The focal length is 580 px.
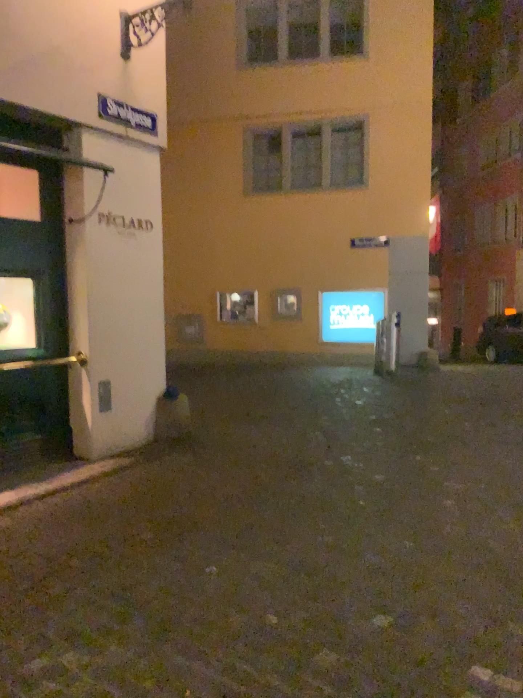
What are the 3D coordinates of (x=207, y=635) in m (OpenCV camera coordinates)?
(-0.23, 1.29, 2.55)

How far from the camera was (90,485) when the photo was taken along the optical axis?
15.1 ft

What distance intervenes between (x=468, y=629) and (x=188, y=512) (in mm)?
2066

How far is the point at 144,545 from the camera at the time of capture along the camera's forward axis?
3523 millimetres

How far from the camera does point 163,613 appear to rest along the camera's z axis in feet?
9.03

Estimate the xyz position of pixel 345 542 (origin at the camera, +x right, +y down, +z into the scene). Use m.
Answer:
(0.51, 1.20, 3.46)

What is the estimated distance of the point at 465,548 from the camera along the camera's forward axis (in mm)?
3326

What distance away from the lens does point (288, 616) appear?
2684 mm

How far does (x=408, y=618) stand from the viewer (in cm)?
263

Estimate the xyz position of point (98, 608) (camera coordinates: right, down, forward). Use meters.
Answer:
(-0.79, 1.30, 2.83)

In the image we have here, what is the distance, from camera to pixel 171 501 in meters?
4.26

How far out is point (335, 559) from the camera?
326 cm

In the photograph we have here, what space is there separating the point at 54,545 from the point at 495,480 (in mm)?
3217

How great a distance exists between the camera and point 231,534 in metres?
3.65
